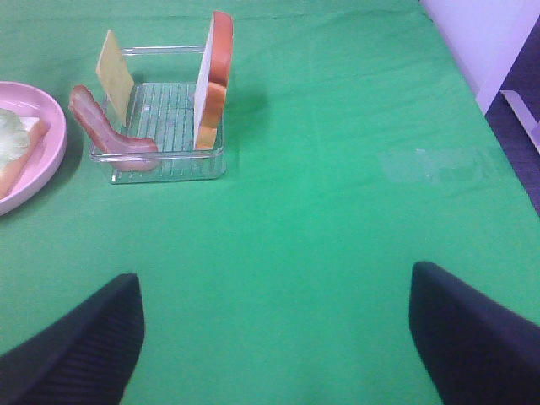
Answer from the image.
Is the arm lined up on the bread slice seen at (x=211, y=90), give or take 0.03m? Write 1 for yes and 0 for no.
0

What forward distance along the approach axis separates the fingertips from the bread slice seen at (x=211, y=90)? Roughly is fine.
31cm

